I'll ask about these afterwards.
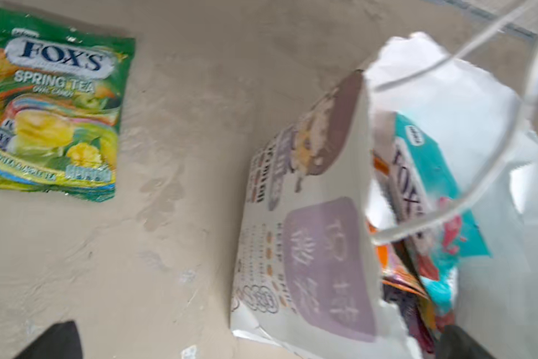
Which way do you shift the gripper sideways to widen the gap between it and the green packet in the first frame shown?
Right
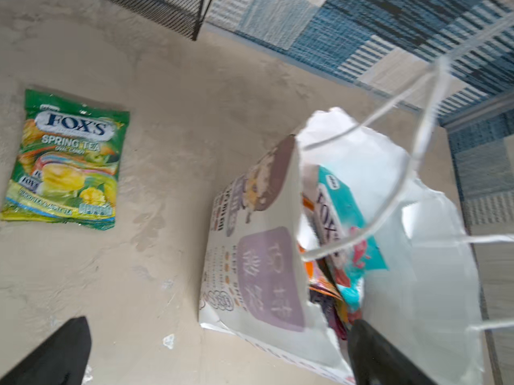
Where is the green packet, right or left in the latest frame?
Left
